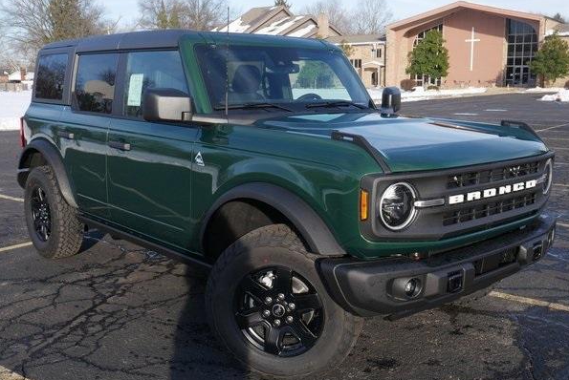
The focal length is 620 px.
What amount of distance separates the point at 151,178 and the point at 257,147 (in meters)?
1.05

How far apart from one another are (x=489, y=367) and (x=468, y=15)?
68875 millimetres

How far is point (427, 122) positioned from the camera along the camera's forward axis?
424 centimetres

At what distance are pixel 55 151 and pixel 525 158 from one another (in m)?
3.85

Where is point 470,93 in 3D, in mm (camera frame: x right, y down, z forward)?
(16408, -8540, 54271)

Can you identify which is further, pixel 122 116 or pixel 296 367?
pixel 122 116

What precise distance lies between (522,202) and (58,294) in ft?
11.4

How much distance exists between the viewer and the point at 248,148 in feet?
11.7

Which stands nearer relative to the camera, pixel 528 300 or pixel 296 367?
pixel 296 367

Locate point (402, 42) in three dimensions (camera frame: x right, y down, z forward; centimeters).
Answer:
(1314, -1651, 6899)

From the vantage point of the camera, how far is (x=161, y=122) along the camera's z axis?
4.17 metres

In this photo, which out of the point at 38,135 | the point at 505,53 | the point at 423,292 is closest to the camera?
the point at 423,292

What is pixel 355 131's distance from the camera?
363 centimetres

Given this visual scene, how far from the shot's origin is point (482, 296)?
15.2ft

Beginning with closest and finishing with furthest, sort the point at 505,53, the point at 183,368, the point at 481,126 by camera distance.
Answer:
the point at 183,368 → the point at 481,126 → the point at 505,53

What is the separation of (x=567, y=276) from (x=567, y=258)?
0.58m

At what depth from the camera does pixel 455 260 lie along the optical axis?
3.21m

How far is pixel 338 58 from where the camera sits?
516cm

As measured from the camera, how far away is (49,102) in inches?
224

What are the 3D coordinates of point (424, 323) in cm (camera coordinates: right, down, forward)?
(97, 93, 427)

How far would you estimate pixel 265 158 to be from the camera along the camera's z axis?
3451 mm

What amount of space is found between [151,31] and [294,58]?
3.50 ft
